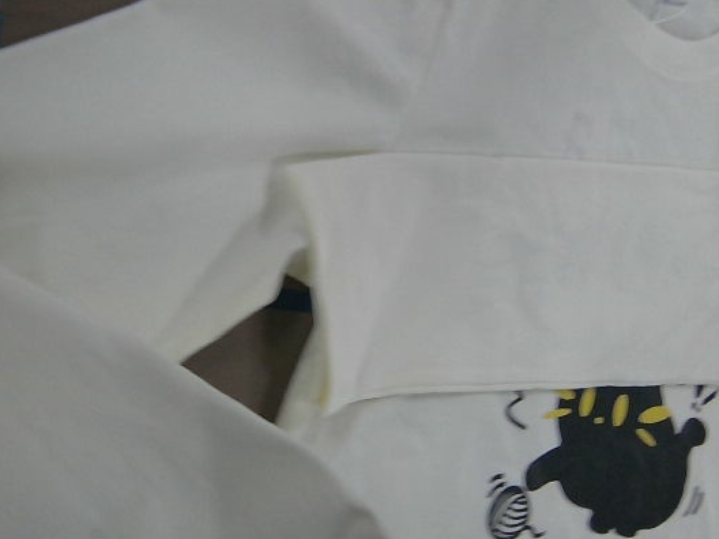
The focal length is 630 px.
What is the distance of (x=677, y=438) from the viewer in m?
0.38

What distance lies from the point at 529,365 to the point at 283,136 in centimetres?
17.3

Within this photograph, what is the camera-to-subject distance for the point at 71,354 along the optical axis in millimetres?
183

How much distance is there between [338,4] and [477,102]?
3.31 inches

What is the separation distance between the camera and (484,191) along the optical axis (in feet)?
1.05

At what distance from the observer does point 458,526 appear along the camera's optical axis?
315mm

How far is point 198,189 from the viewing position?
0.832ft

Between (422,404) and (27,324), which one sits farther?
(422,404)

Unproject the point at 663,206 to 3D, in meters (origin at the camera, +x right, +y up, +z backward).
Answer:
(0.178, 0.037, -0.376)

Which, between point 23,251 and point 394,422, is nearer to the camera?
point 23,251

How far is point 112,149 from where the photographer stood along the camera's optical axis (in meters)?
0.23

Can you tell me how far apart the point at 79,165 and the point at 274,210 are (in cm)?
7.7

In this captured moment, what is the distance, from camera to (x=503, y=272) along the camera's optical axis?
32.5cm

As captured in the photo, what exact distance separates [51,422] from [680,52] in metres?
0.39

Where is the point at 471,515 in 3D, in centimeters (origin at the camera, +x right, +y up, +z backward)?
(5.6, -12.4, -31.9)

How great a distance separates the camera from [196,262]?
0.25 m

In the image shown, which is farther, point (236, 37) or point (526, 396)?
point (526, 396)

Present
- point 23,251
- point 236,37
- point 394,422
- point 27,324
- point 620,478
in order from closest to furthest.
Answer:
point 27,324 → point 23,251 → point 236,37 → point 394,422 → point 620,478

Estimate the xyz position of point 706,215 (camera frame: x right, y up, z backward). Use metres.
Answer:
(0.212, 0.033, -0.393)

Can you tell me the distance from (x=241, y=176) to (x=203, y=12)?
0.218 ft

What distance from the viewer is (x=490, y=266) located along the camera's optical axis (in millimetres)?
321

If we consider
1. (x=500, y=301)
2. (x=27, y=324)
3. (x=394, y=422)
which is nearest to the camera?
(x=27, y=324)

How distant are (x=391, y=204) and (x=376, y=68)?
6.3 centimetres
